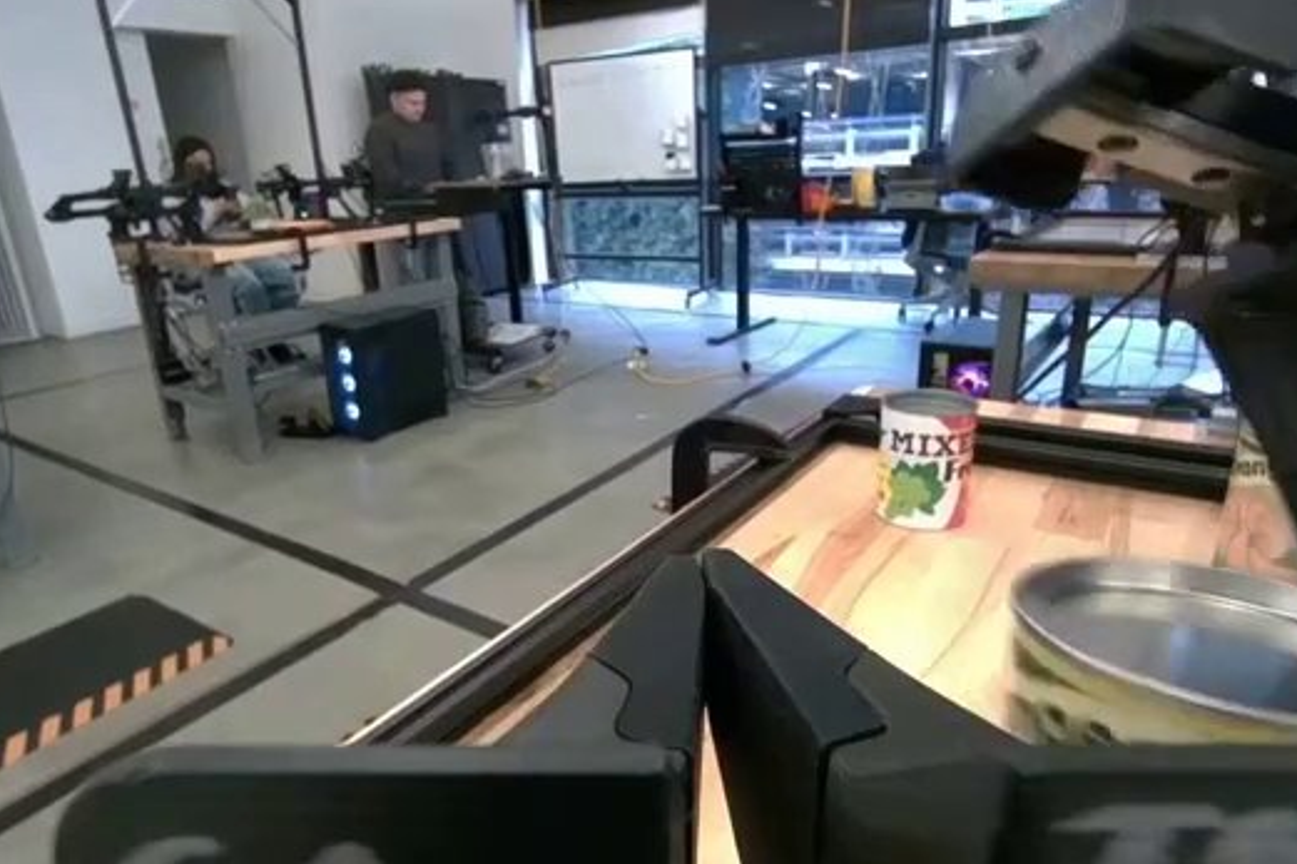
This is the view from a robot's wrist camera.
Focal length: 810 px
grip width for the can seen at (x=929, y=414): 2.3 in.
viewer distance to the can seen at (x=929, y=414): 21.9 in.
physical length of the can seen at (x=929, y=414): 3.9 in.
